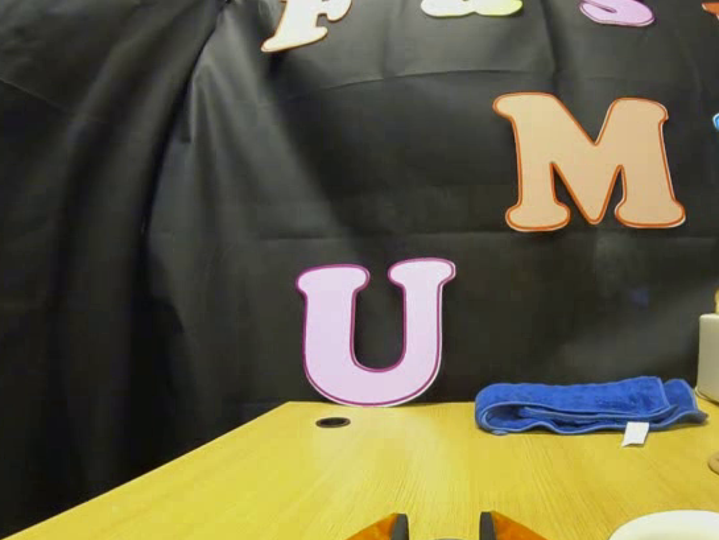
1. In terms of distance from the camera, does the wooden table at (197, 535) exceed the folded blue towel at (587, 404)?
No
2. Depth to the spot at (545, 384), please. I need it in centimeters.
Roughly 59.6 centimeters from the viewpoint.
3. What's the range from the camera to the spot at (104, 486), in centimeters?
I'd say 56.4 centimeters.
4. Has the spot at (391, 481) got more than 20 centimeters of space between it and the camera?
Yes
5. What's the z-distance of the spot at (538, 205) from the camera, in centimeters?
Maybe 69.9 centimeters.
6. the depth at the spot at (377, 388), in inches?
Maybe 28.6 inches.
